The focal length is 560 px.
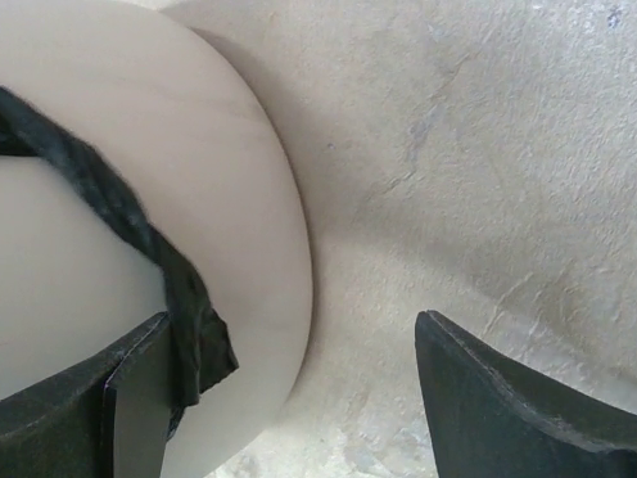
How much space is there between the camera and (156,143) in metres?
0.17

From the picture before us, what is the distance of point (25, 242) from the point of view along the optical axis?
0.13m

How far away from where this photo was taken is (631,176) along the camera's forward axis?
131 millimetres

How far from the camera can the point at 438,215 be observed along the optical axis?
0.17 m

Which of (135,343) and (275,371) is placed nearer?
(135,343)

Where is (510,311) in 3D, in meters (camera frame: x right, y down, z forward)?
(0.055, 0.021, 0.160)

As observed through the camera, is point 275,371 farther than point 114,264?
Yes

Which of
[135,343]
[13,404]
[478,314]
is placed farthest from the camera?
[478,314]

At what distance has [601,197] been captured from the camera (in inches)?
5.37

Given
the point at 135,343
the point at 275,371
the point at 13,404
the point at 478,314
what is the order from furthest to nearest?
the point at 275,371 → the point at 478,314 → the point at 135,343 → the point at 13,404

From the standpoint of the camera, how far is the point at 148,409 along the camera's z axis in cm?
11.6

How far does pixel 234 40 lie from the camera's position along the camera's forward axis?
218 millimetres

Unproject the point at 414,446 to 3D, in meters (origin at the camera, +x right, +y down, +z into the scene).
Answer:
(0.034, 0.075, 0.199)

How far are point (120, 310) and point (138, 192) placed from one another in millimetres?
34

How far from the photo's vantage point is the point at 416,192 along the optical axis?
0.17 metres

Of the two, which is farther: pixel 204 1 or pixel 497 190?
pixel 204 1

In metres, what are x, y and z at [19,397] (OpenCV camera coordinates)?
(-0.048, 0.025, 0.086)

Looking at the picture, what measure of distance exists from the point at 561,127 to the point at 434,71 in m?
0.04

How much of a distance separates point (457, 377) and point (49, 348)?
3.78 inches

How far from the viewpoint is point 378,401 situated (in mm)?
207

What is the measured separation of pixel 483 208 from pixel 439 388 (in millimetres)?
58

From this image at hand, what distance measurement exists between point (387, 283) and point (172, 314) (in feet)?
0.25

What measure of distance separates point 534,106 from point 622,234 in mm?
38
